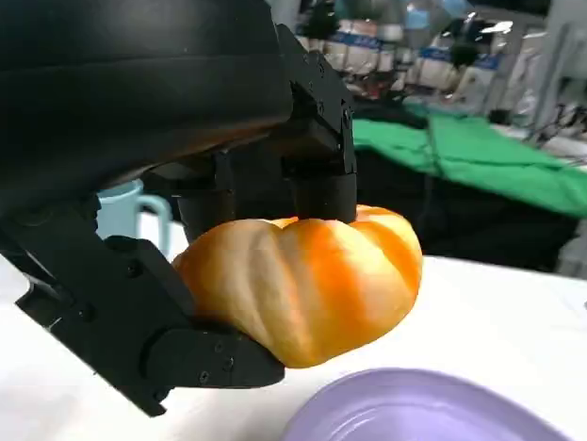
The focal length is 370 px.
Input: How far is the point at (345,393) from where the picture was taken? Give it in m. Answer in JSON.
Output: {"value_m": 0.23}
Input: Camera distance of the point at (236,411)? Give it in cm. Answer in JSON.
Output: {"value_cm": 24}
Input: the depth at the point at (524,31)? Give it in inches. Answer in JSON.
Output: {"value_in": 189}
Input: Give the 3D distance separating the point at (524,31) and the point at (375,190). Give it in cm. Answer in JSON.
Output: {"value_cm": 564}
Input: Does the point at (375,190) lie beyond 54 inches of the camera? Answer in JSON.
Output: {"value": false}
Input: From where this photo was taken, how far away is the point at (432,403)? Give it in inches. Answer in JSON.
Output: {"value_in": 10}
